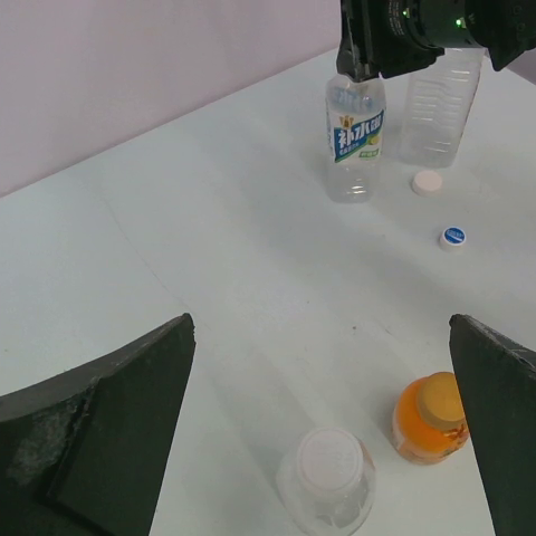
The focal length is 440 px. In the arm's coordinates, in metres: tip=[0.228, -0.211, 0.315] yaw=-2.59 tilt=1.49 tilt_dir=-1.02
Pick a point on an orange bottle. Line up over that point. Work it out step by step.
Orange bottle: at (430, 430)
Where the gripper would land: (327, 432)
Gap right in the image ≈ 0.081 m
Gap up in the image ≈ 0.022 m
Image right, in the arm's axes = (cos(yaw), sin(yaw)) = (cos(-2.59), sin(-2.59)) = (-0.852, -0.524)
Image up, in the arm's axes = (-sin(yaw), cos(yaw)) = (0.524, -0.852)
Move = gap right * image right + gap up * image up = 0.081 * (-0.852, -0.524) + 0.022 * (0.524, -0.852) = (-0.057, -0.061) m
Goal = tip + move = (0.228, -0.211) + (-0.057, -0.061) = (0.171, -0.272) m
Length of the move = sqrt((-0.057)^2 + (-0.061)^2) = 0.083 m
Lined up already (within 0.02 m)? 0.083 >= 0.02, so no
